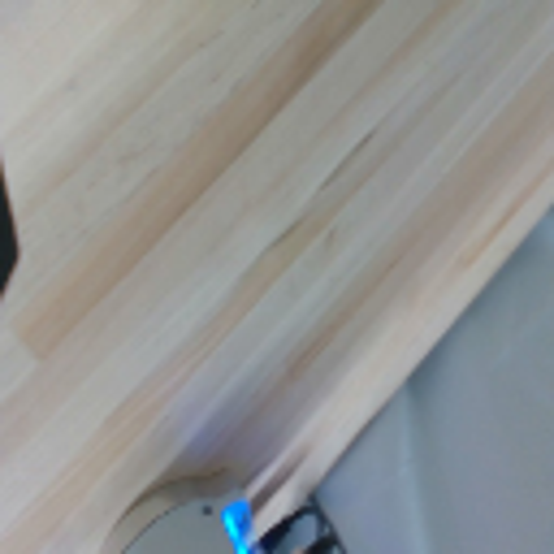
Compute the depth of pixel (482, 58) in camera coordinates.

roughly 49.7 cm

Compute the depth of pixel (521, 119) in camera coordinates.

roughly 57.4 cm

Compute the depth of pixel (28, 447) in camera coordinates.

roughly 39.6 cm

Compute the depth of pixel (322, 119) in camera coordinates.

roughly 42.1 cm

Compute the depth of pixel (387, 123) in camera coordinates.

roughly 46.3 cm

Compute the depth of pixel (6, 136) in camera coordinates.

roughly 30.1 cm

